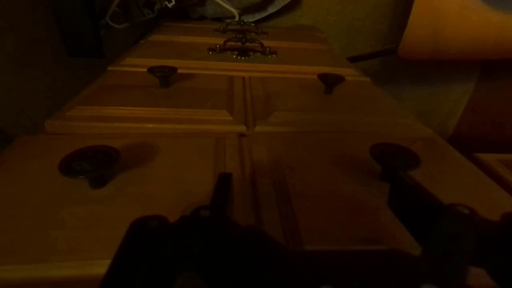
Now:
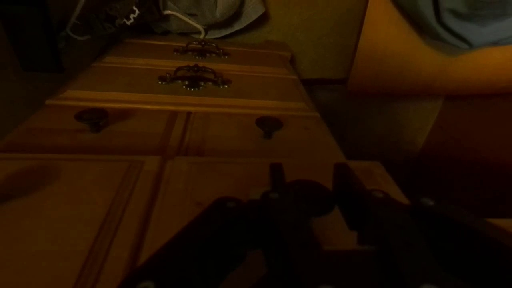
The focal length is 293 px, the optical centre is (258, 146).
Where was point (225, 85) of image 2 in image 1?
[273, 55]
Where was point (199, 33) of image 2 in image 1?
[233, 17]
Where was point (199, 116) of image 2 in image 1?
[257, 78]
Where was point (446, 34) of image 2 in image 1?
out of view
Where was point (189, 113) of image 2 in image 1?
[244, 78]
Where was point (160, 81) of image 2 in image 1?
[210, 52]
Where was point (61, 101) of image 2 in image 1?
[124, 67]
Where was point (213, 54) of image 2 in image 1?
[252, 33]
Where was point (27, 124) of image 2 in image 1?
[98, 82]
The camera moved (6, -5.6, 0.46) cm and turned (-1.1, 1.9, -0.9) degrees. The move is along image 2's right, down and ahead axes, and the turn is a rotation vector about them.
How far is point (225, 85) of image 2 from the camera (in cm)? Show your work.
Same point in image 1: (273, 55)
Lens distortion: small
With the camera's turn undone = (273, 55) rotated by (1.1, -1.9, 0.9) degrees = (265, 49)
Parallax in x = 265 - 225 = 40 px
Pixels from centre = 265 - 258 = 7 px
Depth = (focal length * move right - pixels from centre * move ahead) / parallax = (293 * 6 - 7 * 0.46) / 40 = (1758 - 3.22) / 40 = 1754.78 / 40 = 43.9 cm
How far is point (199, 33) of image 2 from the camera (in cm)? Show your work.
Same point in image 1: (233, 17)
Lens distortion: small
With the camera's turn undone = (233, 17) rotated by (1.1, -1.9, 0.9) degrees = (225, 9)
Parallax in x = 225 - 199 = 26 px
Pixels from centre = 225 - 258 = -33 px
Depth = (focal length * move right - pixels from centre * move ahead) / parallax = (293 * 6 - (-33) * 0.46) / 26 = (1758 - (-15.18)) / 26 = 1773.18 / 26 = 68.2 cm
